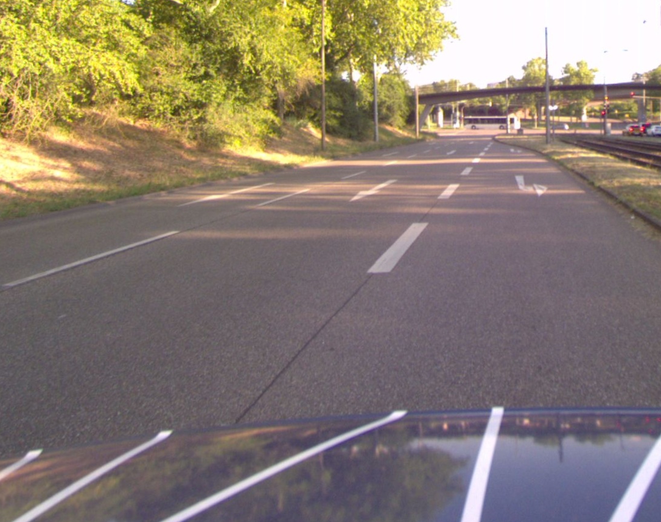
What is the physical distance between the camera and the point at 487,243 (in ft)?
24.9

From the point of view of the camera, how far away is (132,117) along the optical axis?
84.9ft

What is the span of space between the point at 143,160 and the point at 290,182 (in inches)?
219

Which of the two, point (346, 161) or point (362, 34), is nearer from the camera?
point (346, 161)

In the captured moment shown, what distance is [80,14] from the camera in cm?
1649

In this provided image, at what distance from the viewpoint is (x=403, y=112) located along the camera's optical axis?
65.0 meters

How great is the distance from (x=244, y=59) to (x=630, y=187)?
19.5 m

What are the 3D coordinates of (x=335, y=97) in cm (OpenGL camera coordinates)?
(26, 1270, -4413)

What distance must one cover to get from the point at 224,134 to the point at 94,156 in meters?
6.91

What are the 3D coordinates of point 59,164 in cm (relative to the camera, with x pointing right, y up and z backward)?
(-729, 293, -1844)

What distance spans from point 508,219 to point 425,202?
2.98m

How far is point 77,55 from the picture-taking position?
57.5 feet

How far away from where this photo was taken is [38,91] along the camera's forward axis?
1946 cm

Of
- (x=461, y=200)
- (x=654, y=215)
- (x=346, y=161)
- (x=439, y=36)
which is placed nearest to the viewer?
(x=654, y=215)

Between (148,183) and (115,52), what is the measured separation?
4.11m

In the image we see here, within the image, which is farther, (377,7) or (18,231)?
(377,7)

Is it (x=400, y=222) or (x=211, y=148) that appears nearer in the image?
(x=400, y=222)

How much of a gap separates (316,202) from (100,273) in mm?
5993

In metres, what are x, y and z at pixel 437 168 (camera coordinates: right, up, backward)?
(4.11, 3.46, -21.50)

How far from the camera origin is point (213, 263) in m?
8.13

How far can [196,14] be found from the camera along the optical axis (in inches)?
1081

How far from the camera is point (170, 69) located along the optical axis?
1038 inches

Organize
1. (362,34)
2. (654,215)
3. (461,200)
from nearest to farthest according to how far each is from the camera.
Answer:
(654,215) → (461,200) → (362,34)
